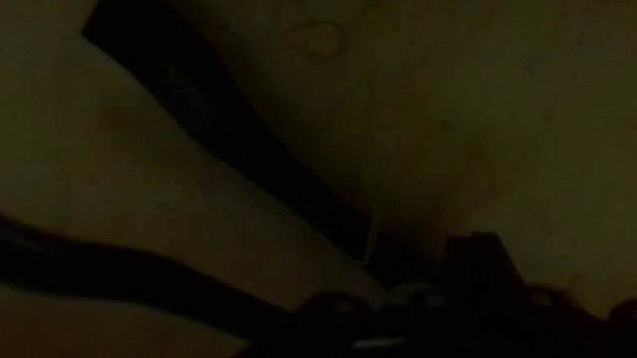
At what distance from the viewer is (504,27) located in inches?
6.47

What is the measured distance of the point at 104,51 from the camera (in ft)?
0.531

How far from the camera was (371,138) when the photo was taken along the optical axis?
6.83 inches

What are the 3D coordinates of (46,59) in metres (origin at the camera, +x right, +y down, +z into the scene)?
(-0.071, -0.031, 0.165)

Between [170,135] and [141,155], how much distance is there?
0.034ft

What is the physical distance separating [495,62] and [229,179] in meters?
0.081

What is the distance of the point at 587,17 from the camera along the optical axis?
0.164 metres

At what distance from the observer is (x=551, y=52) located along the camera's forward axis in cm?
16.7

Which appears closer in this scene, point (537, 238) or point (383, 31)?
point (383, 31)

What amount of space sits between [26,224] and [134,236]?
0.029 m

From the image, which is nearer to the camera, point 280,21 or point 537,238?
point 280,21

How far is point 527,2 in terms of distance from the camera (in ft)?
0.533

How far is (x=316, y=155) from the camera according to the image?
175 millimetres

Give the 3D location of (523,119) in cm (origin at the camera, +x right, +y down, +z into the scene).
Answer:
(5.9, -1.7, 17.3)

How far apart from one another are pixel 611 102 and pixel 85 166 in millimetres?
150

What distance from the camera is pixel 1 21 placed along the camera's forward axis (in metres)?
0.162
